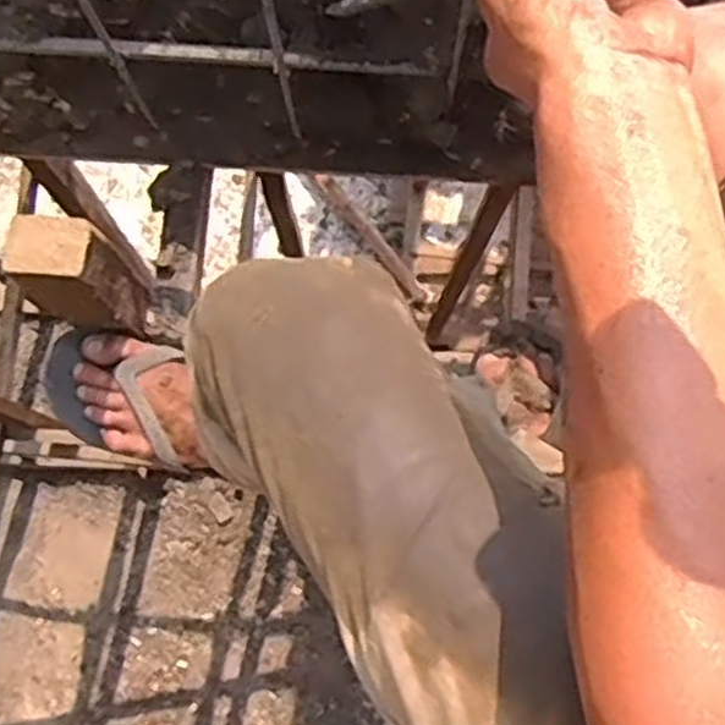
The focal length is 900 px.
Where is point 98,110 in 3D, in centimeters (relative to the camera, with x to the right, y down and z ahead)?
(-26.0, -24.8, 87.7)

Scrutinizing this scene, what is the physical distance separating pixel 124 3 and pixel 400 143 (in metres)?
0.302

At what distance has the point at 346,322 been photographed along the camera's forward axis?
1.537 ft

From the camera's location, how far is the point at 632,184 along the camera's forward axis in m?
0.323

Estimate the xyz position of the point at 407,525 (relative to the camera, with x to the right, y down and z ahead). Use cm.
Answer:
(2.0, 7.3, 40.7)

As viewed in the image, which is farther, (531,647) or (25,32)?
(25,32)

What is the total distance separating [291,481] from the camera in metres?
0.445

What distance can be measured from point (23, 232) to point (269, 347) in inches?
12.13

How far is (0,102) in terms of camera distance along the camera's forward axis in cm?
84.6

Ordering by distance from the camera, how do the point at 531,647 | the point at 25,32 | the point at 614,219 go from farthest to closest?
the point at 25,32
the point at 531,647
the point at 614,219

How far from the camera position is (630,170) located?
324 millimetres

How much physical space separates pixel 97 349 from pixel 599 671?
0.652 m

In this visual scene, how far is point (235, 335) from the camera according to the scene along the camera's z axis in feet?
1.572

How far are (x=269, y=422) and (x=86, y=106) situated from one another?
1.807ft

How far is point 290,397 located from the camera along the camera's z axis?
17.89 inches

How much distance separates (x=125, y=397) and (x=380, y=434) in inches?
18.48

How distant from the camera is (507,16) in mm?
359

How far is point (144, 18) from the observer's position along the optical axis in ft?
2.635

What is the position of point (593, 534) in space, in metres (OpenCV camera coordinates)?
(0.076, 0.057, 0.303)

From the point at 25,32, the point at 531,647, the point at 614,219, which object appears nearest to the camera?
the point at 614,219

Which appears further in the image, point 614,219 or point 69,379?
point 69,379

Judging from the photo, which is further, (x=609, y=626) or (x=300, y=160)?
(x=300, y=160)

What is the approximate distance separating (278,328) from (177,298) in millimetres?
464
